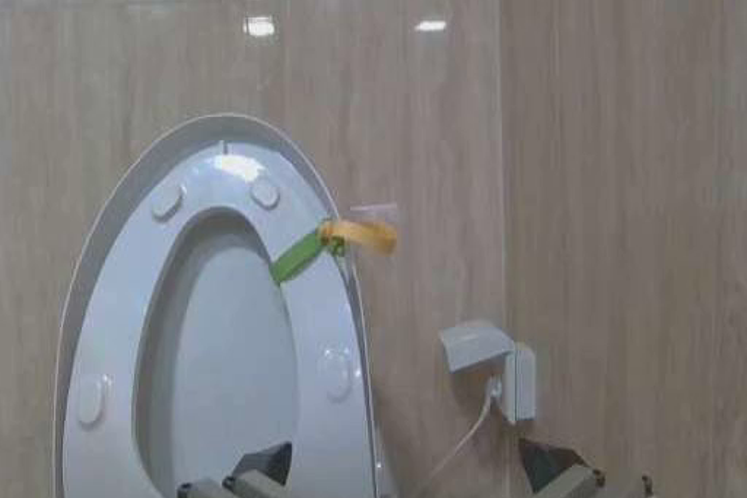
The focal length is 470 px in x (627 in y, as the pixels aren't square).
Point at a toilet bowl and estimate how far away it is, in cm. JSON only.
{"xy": [199, 362], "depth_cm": 62.8}
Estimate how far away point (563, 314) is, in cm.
69.8
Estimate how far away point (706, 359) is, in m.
0.422
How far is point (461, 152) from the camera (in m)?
0.923
